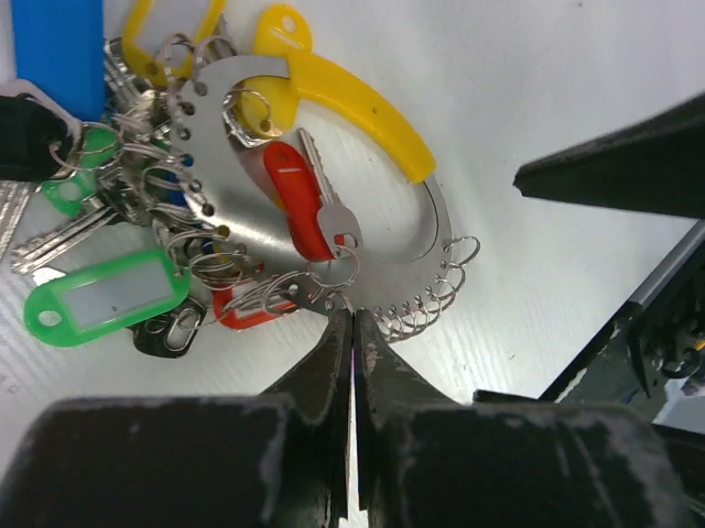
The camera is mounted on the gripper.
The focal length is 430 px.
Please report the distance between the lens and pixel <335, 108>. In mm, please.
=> 166
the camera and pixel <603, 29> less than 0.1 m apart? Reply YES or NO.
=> NO.
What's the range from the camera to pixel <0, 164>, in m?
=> 0.113
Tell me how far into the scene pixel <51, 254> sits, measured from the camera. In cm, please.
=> 13.0
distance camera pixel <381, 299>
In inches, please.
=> 7.0
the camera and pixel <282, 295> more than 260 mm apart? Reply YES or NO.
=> NO.
